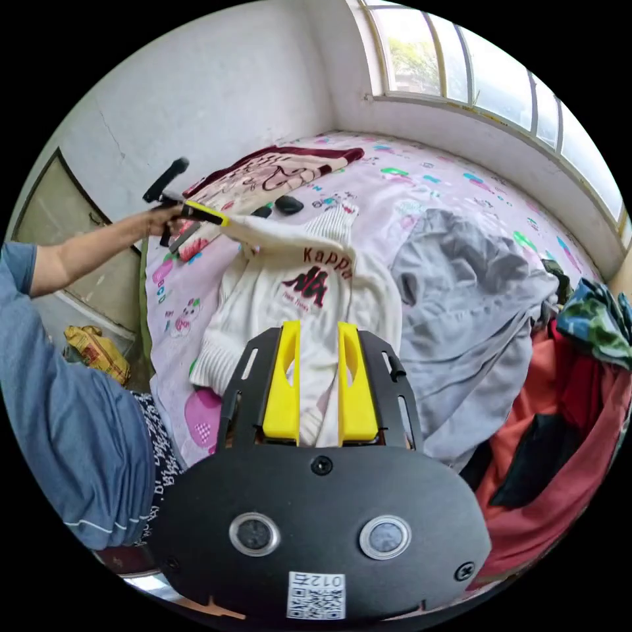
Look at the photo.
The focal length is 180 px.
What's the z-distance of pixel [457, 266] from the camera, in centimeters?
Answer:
48.5 cm
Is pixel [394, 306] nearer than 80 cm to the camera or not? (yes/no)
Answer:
yes
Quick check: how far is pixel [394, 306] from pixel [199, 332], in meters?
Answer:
0.588 m
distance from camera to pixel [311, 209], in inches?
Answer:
29.6 in
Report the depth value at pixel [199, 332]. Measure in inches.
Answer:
21.0 in
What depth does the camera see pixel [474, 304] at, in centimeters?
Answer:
41.1 cm
